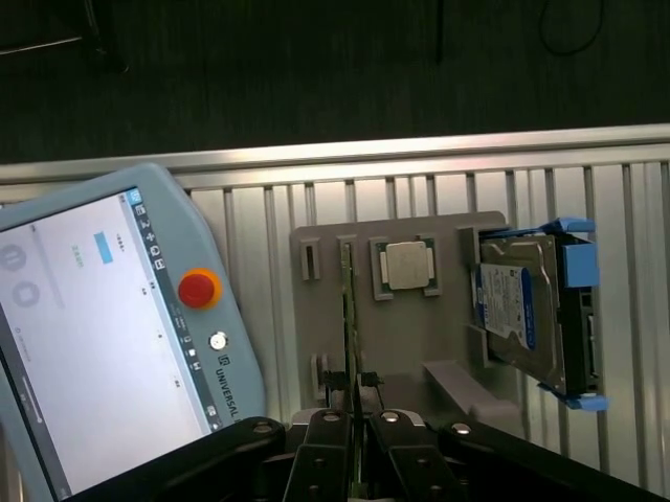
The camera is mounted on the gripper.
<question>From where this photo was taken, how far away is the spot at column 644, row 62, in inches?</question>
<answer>50.8 inches</answer>
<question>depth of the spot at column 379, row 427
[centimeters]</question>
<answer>10.3 centimeters</answer>
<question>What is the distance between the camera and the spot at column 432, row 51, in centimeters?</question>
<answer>126.3 centimeters</answer>
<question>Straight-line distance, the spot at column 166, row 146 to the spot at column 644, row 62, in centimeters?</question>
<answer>151.0 centimeters</answer>
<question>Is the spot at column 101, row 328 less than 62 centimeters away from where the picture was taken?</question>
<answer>yes</answer>
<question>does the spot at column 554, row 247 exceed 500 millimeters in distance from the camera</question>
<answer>no</answer>
